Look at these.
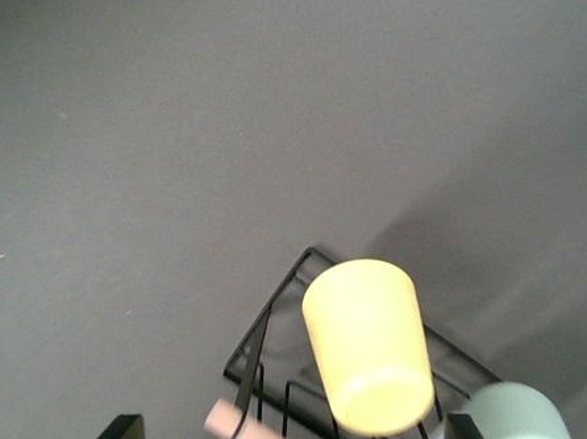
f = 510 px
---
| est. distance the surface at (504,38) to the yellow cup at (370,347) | 10 inches. |
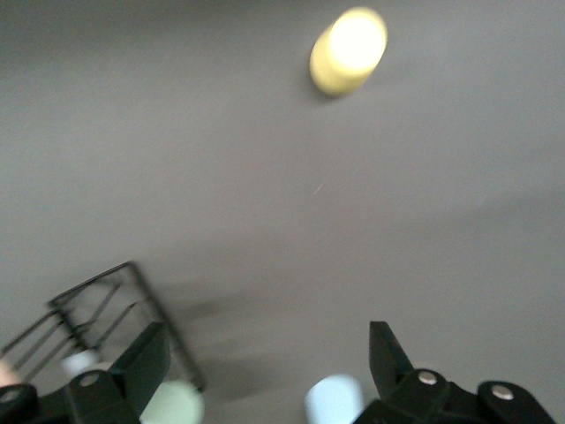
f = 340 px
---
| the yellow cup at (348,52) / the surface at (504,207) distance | 12 inches. |
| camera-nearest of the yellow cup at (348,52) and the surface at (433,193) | The yellow cup at (348,52). |
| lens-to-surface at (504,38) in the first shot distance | 15 inches. |
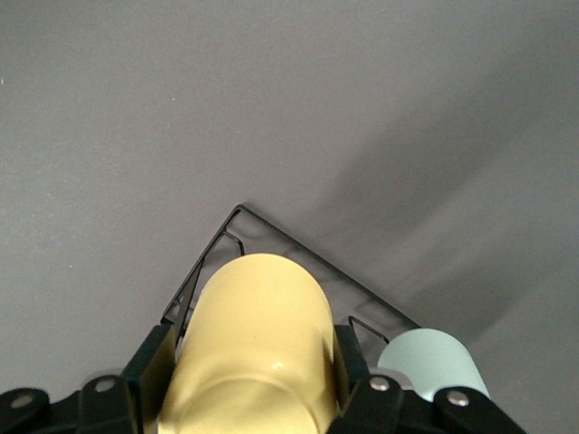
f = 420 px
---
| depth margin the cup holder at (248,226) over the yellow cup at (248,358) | 10 inches. |
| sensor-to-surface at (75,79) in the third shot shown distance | 13 inches. |
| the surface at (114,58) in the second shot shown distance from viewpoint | 16 inches. |
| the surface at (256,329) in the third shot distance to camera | 5 inches. |
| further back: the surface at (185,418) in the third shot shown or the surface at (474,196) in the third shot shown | The surface at (474,196) in the third shot shown. |
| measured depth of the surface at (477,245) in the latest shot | 15 inches. |
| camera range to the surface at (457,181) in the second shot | 18 inches. |
